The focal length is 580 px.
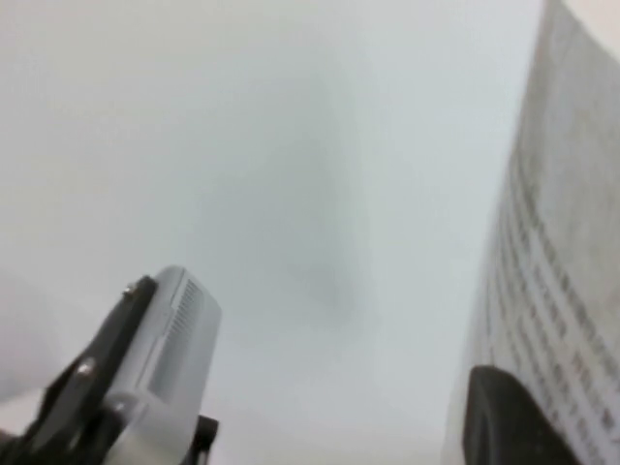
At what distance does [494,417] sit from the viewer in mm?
89

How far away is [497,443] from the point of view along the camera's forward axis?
8.2cm

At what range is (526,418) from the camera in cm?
8.8

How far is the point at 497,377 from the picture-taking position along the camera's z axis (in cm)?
10.3

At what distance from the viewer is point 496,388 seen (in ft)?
0.322

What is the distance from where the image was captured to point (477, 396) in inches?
4.14
